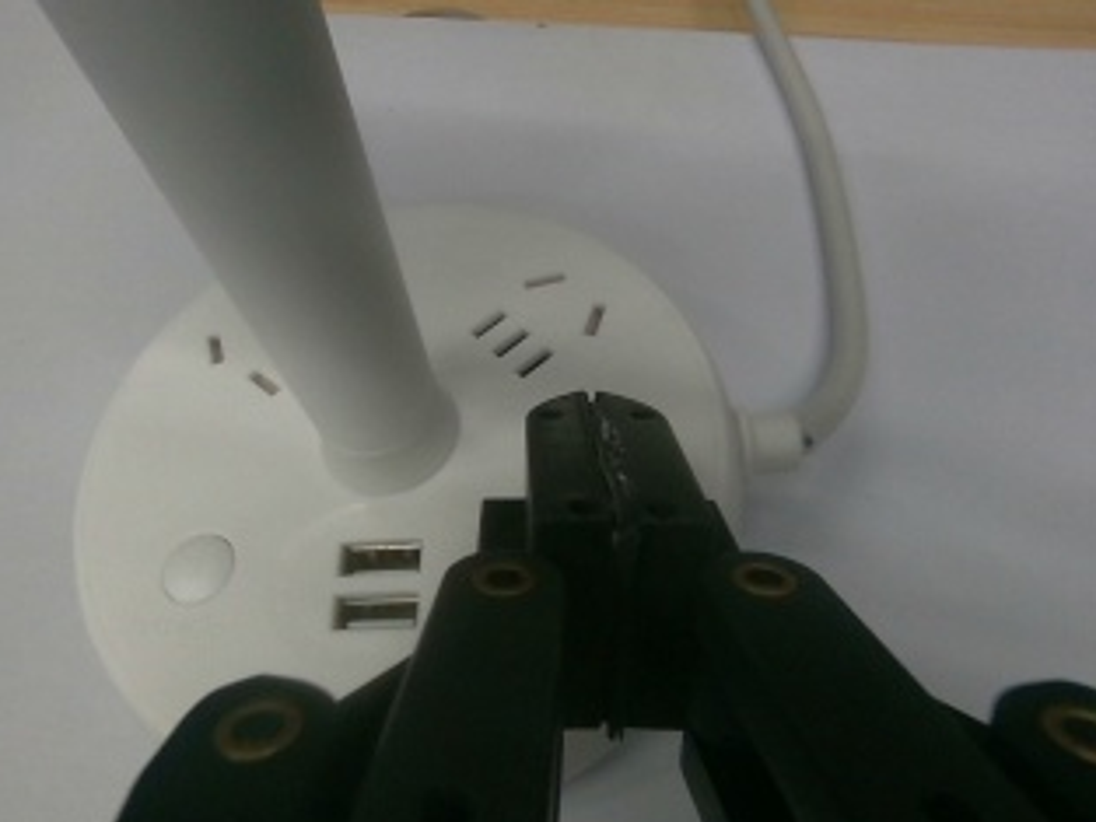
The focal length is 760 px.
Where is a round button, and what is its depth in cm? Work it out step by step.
Pixel: (204, 571)
Edge pixels: (197, 536), (197, 603)
Size in the image = 603 - 536 = 67 px
Real size ≈ 1.1 cm
Depth = focal length · real size / size in the image = 760 · 1.1 / 67 = 12.5 cm
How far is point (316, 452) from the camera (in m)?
0.133
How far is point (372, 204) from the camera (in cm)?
8.9
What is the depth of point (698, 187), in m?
0.201
